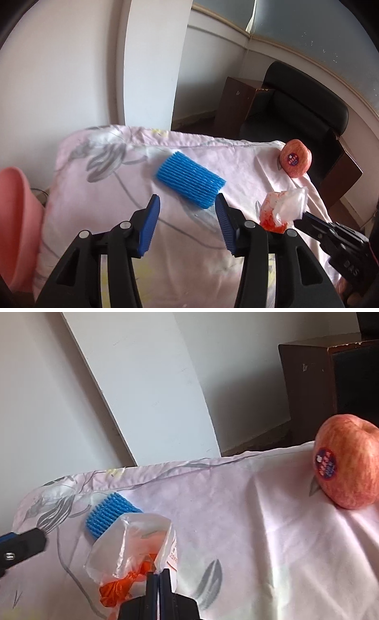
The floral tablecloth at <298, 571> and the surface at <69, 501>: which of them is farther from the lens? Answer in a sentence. The surface at <69, 501> lies farther out.
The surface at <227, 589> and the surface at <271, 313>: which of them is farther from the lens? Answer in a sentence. The surface at <271, 313> lies farther out.
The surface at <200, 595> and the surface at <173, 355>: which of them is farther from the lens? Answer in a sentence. The surface at <173, 355> lies farther out.
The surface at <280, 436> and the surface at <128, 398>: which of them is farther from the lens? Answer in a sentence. The surface at <280, 436> lies farther out.
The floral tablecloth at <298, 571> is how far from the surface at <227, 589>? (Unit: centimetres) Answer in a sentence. I get 5.7 centimetres.
